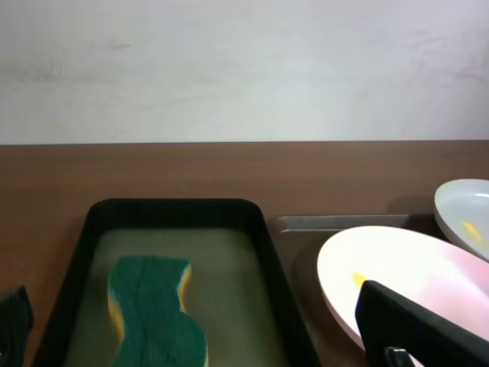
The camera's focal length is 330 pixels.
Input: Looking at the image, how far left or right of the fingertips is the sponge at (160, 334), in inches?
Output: 1.0 inches left
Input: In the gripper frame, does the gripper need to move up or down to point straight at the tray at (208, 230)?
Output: down
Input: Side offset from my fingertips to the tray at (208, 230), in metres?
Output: 0.014 metres right
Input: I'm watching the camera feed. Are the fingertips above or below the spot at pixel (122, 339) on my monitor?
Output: above
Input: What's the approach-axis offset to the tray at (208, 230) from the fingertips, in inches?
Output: 10.0 inches
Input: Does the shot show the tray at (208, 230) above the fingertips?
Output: yes
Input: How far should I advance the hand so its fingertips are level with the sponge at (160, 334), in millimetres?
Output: 96 millimetres
